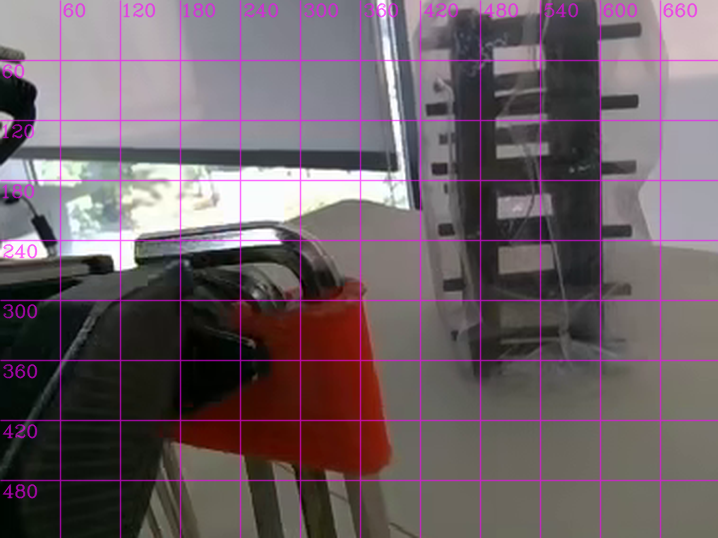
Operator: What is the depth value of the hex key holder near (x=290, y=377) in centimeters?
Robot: Somewhere near 11 centimeters.
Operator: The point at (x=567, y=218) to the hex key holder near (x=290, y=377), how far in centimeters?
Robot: ~34 centimeters
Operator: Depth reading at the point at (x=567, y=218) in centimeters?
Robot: Maybe 43 centimeters.
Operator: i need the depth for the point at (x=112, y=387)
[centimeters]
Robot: Roughly 7 centimeters.
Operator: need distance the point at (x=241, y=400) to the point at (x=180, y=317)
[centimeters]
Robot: Around 2 centimeters.
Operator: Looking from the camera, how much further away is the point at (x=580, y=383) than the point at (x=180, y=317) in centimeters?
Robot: It's 31 centimeters farther away.
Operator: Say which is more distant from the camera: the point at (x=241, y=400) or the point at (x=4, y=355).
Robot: I'd go with the point at (x=241, y=400).
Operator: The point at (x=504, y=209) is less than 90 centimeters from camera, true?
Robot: Yes.
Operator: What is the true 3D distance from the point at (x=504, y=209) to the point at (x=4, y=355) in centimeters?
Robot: ~38 centimeters
